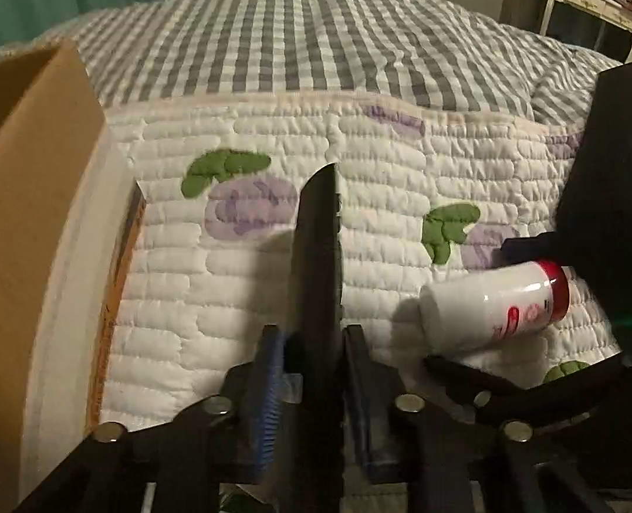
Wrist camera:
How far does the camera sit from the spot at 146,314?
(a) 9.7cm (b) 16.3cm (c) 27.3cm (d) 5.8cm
b
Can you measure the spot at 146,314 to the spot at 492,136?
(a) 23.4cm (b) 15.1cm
a
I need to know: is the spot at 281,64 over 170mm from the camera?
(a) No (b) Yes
b
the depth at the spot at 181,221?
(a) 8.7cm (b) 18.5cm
b
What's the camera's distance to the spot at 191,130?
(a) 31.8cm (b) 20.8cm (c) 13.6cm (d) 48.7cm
b
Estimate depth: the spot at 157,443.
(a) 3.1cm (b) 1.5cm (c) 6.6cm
c
